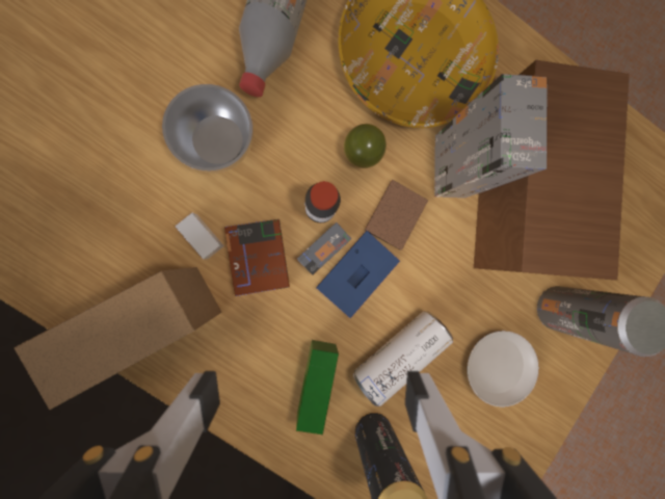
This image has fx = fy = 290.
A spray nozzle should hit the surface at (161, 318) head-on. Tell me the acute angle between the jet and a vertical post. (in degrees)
0°.
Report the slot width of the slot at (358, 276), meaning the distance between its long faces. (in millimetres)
17 mm.
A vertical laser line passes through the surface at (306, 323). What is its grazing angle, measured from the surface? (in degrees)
90°.
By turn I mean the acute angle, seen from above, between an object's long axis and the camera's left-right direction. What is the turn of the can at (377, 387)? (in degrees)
39°.
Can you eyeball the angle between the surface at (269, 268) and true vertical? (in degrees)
90°.
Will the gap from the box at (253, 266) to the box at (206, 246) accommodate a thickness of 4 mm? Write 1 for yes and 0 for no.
1
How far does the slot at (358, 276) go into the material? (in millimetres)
10 mm.
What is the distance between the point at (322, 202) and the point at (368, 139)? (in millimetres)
109 mm.
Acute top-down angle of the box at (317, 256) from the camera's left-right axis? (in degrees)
43°.
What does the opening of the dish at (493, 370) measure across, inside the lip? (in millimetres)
104 mm.
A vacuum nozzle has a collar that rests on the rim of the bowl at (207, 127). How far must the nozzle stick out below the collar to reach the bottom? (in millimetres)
39 mm.
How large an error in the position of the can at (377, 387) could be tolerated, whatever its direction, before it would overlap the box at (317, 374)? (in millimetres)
27 mm.
